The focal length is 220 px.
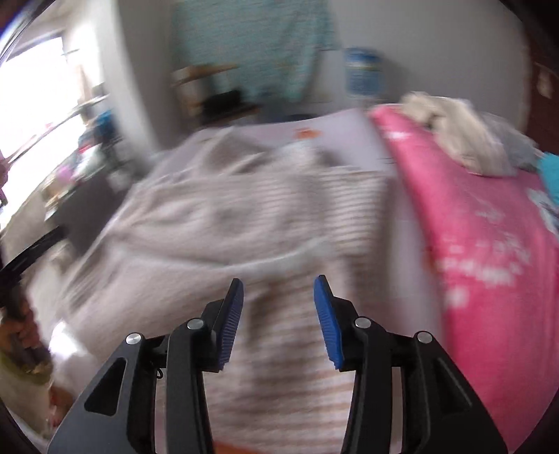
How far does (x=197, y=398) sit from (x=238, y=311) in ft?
0.189

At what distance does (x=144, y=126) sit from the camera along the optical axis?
1.223m

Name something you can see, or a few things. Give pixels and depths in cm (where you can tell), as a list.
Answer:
- pink floral quilt (472, 217)
- pale lilac bedsheet (342, 136): 42.8 cm
- sweater (227, 217): 26.0 cm

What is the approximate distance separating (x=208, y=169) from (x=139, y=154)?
4.998 feet

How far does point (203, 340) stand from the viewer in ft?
0.229

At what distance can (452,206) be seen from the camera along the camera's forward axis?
0.221m

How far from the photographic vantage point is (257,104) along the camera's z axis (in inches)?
43.00

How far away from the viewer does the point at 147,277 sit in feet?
0.705

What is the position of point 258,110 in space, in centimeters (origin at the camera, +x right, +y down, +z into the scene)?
(-11.9, -70.3, 111.2)

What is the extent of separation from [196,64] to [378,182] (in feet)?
6.201

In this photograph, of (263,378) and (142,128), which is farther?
(142,128)

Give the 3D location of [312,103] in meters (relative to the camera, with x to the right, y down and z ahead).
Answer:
(0.278, -1.051, 1.531)

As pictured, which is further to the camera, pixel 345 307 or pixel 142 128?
pixel 142 128

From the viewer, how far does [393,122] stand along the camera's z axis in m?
0.421

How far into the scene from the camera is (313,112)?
1.586 m

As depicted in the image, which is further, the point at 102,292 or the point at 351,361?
the point at 102,292

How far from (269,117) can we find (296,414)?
6.054 ft

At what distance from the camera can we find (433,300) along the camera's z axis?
166 millimetres
